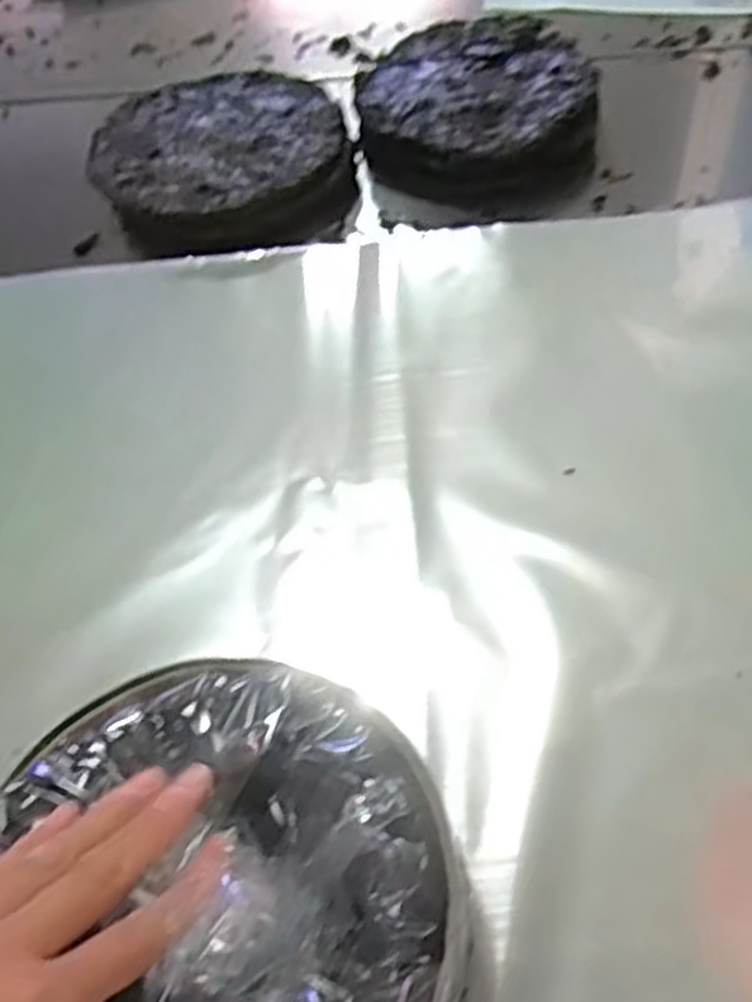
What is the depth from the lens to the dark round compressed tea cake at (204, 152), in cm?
71.4
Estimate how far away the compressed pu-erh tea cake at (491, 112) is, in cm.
72.9
